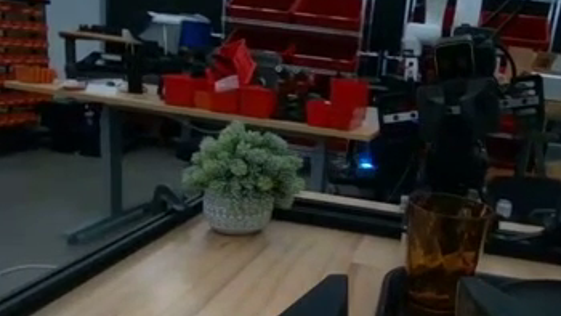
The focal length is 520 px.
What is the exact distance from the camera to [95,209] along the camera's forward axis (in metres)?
3.484

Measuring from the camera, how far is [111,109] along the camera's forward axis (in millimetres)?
3013

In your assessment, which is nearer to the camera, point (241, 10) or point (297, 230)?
point (297, 230)

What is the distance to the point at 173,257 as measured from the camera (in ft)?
2.039

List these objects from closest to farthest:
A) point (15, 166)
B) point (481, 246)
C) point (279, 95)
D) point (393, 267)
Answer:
point (481, 246) → point (393, 267) → point (279, 95) → point (15, 166)

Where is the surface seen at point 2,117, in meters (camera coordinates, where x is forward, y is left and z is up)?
(4.497, 2.151, 0.293)

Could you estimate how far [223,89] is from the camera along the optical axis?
2.430 m

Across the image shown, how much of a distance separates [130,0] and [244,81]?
335.9 cm

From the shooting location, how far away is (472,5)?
217.9 cm

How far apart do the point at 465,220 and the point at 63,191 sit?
3.672m

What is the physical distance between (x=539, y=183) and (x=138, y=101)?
196.8 centimetres

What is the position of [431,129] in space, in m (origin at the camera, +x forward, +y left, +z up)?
(0.557, -0.166, 0.032)

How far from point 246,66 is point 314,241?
192.8 cm

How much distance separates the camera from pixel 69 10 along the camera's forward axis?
18.033ft

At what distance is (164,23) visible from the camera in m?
4.926

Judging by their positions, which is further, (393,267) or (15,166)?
(15,166)

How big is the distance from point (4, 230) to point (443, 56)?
3005 mm

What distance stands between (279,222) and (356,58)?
3889 millimetres

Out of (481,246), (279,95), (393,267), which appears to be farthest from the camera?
(279,95)

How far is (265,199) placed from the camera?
0.688 meters

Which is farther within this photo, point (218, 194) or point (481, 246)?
point (218, 194)

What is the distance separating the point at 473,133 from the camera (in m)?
0.537

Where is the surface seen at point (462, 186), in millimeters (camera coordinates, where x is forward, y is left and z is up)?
(586, -213, -33)
